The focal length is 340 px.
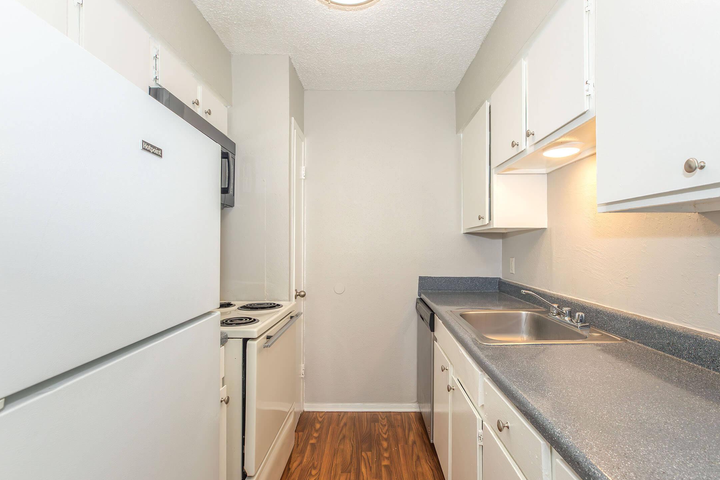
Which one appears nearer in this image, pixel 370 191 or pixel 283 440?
pixel 283 440

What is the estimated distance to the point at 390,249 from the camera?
2663 mm

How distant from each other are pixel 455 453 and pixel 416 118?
2.26 meters

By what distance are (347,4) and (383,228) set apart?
1.48 meters

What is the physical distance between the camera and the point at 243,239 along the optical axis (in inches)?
87.9

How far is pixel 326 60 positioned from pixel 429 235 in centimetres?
143

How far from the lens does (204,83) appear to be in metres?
1.90

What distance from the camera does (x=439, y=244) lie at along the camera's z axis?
8.69ft

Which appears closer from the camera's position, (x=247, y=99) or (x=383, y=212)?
(x=247, y=99)

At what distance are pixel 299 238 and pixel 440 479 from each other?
68.2 inches

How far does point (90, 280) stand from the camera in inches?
23.5

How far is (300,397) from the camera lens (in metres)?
2.53

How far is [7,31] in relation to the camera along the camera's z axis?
47cm

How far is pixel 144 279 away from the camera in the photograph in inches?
28.6

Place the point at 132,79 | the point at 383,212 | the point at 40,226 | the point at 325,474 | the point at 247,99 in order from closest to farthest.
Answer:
the point at 40,226 < the point at 132,79 < the point at 325,474 < the point at 247,99 < the point at 383,212

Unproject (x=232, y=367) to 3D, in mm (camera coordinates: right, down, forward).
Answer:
(-544, 551, 1481)

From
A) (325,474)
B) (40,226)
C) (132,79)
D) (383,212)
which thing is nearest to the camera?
(40,226)

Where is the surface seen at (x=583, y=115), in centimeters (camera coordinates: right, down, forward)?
(70, -39, 104)

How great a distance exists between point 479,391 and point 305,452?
4.81 ft

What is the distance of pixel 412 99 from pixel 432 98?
0.16 meters

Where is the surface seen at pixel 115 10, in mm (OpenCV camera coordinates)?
(-847, -795, 1237)

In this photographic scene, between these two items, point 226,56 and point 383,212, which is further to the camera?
point 383,212

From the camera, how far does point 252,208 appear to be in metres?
2.23
